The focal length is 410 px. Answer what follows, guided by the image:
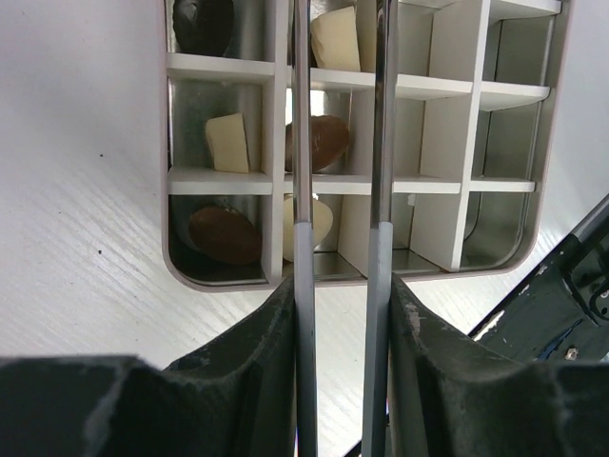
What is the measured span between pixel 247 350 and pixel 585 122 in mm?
289

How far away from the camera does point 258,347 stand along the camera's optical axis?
0.274ft

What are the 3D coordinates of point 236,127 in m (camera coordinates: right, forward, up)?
(-0.029, 0.184, 0.044)

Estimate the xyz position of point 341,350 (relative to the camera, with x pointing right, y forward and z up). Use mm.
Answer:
(24, 257, -77)

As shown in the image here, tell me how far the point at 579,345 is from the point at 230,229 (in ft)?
0.945

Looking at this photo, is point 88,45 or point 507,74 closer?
point 88,45

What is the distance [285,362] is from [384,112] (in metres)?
0.070

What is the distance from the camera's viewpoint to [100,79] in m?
0.196

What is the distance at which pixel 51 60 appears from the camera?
0.626 ft

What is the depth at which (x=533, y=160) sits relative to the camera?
20.5 centimetres

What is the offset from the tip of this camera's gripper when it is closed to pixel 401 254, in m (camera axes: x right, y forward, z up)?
(0.042, 0.086, 0.004)

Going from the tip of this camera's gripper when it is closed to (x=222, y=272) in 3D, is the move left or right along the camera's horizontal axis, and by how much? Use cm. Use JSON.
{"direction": "left", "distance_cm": 5.1}

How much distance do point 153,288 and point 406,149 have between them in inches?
6.14

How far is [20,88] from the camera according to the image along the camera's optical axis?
19.1 cm

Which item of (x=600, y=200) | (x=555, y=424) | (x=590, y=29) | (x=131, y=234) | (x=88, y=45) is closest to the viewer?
(x=555, y=424)

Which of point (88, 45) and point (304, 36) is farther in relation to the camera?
point (88, 45)

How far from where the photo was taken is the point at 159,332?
22.9 centimetres

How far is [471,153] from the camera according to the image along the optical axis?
188 mm

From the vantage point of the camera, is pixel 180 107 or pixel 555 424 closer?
pixel 555 424

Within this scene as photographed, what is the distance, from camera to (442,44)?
205mm

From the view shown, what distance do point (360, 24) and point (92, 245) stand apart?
0.163 metres

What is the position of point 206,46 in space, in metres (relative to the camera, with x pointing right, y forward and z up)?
(-0.041, 0.182, 0.078)

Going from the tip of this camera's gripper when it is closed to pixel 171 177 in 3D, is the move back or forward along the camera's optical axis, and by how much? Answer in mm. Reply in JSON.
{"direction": "forward", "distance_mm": 21}

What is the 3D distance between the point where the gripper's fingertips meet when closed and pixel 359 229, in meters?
0.063

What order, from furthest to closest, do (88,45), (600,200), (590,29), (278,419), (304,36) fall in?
(600,200), (590,29), (88,45), (304,36), (278,419)

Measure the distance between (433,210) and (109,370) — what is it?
0.658 feet

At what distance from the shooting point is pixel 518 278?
10.96 inches
